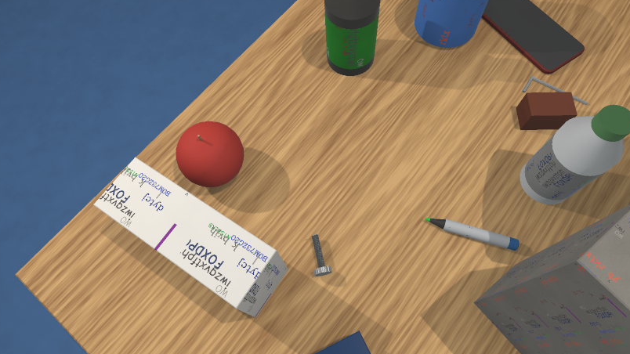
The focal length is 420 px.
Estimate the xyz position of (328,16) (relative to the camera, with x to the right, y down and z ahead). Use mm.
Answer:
(16, -186, 492)

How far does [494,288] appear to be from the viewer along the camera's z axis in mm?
418

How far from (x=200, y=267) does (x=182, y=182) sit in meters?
0.168

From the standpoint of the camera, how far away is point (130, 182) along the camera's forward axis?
1.383 feet

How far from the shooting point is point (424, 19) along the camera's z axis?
0.553 meters

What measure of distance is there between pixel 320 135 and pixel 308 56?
12.5 centimetres

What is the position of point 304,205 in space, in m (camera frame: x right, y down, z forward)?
(-0.013, 0.034, 0.502)

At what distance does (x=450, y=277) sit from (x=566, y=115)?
0.234 m

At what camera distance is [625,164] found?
500mm

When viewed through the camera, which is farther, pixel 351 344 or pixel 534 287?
pixel 351 344

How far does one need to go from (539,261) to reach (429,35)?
334mm

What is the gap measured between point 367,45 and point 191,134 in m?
0.239

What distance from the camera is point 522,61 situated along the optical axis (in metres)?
0.564

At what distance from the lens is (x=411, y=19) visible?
60.2 centimetres

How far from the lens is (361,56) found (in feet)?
1.762

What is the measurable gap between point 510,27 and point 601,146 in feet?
0.860

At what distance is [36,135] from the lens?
1.374 meters

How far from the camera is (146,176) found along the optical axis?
0.423m

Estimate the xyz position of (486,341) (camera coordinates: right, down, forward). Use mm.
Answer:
(175, 168, 435)
